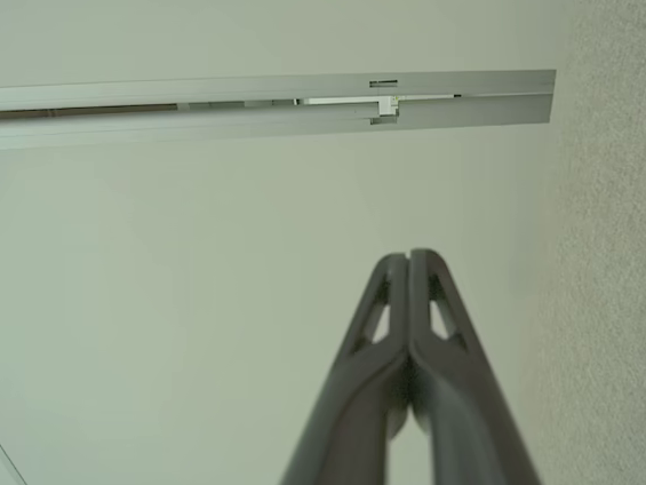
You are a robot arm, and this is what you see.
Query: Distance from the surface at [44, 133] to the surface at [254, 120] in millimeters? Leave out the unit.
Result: 284
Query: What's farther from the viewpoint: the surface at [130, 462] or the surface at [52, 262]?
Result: surface at [130, 462]
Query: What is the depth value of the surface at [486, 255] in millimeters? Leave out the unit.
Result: 862
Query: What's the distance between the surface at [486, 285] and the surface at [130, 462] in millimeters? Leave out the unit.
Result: 815
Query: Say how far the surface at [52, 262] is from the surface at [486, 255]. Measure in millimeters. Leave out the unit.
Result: 674
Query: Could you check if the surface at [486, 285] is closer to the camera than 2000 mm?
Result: yes
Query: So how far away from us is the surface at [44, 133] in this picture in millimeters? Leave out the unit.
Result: 793
